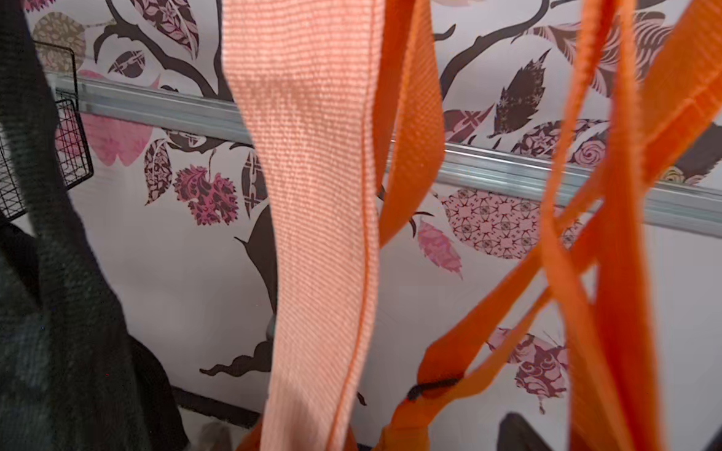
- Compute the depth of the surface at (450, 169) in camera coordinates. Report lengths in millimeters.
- 421 millimeters
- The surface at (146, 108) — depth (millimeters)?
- 451 millimeters
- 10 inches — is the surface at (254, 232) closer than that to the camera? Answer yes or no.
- no
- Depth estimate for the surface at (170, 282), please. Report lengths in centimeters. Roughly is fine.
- 59 centimeters
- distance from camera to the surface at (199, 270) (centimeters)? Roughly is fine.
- 57 centimeters
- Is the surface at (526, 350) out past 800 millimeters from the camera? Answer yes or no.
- no
